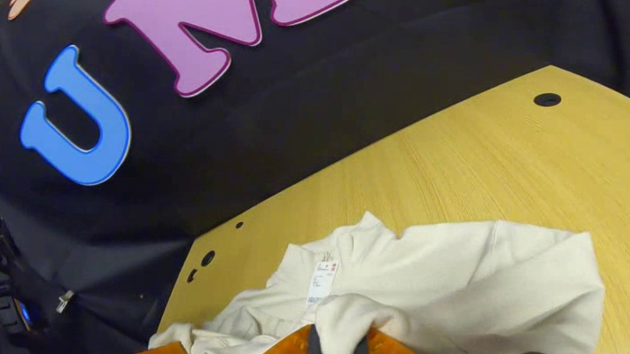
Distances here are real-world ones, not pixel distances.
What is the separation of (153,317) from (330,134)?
0.820 m

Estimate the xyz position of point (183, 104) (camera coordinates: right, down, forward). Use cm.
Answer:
(-24.0, -15.5, 47.1)

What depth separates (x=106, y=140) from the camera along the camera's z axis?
17.59 inches

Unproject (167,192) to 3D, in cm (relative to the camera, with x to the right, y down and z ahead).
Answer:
(-33.4, 3.2, 58.1)

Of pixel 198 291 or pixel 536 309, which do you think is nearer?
pixel 536 309

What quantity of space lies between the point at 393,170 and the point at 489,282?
0.334m

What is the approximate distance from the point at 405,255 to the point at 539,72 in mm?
611

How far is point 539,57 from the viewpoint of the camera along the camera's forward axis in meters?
0.463

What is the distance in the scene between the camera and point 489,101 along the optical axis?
1.698 ft

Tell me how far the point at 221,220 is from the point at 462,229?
24.29 inches

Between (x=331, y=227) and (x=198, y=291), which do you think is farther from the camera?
(x=198, y=291)

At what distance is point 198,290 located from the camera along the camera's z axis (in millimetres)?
601

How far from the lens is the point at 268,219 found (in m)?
0.664

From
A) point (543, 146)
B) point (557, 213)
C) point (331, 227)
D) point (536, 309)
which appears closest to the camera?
point (536, 309)

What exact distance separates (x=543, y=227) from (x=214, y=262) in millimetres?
689

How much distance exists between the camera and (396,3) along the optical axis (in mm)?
430

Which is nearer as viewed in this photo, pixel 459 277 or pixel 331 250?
pixel 459 277

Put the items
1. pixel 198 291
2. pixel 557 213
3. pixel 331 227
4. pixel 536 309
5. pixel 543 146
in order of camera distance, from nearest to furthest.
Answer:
1. pixel 536 309
2. pixel 557 213
3. pixel 543 146
4. pixel 331 227
5. pixel 198 291

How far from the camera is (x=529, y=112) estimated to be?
16.03 inches

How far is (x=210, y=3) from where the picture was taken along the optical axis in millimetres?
366

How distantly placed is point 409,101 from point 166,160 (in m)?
0.527

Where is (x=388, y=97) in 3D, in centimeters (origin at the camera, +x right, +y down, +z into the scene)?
(15.1, -19.1, 56.4)

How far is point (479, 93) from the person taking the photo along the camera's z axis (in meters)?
0.565
